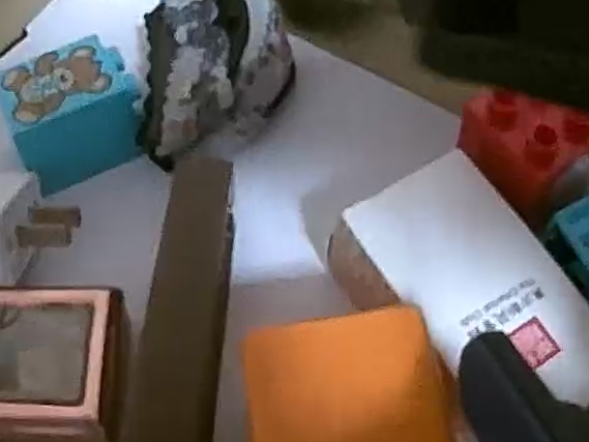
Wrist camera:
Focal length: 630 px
Would the camera flash's light be weaker by the time it reached the orange block near (346, 409) than at the teddy brick near (66, 114)? Answer in JSON.
=> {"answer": "no"}
If the picture were gradually cropped from its right side, which of the brown bar or the teddy brick near (66, 114) would survive longer? Answer in JSON.
=> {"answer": "the teddy brick"}
Which direction, left or right, would you tug the red brick near (532, 140) to get it farther from the middle of the image? Answer in JSON.
=> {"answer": "right"}
From the camera's view, would pushing the red brick near (532, 140) on its right side make it slide toward the brown bar? Answer in JSON.
=> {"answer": "yes"}
Which side of the teddy brick near (66, 114), left or right in the camera view, faces away from the orange block near (346, 409)? Answer in JSON.
=> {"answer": "left"}
Does `assert z(the teddy brick near (66, 114)) <= z(the orange block near (346, 409))` pass, with z the distance along the camera's optical axis? Answer in JSON.
=> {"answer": "no"}
